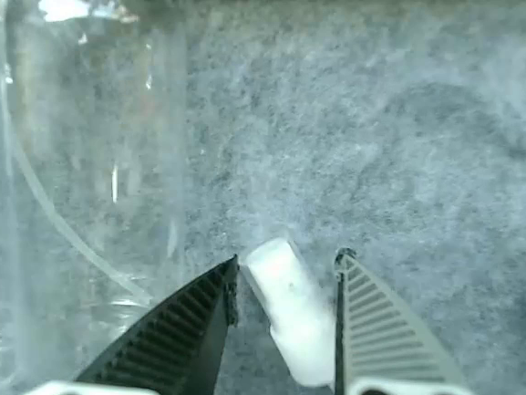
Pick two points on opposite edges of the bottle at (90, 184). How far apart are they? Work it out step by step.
Actual size ≈ 5.2 cm
Endpoints: (10, 187), (181, 182)
Apparent size = √((181 - 10)² + (187 - 182)²) = 171 px
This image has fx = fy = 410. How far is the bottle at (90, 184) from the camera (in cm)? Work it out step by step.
Distance from the camera = focal length × actual size / apparent size = 410 × 5.2 / 171 = 12.5 cm
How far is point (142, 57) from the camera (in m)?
0.117
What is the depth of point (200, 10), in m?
0.114
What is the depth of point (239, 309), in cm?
13.7
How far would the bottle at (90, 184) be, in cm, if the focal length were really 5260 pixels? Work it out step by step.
Distance from the camera = focal length × actual size / apparent size = 5260 × 5.2 / 171 = 160.0 cm
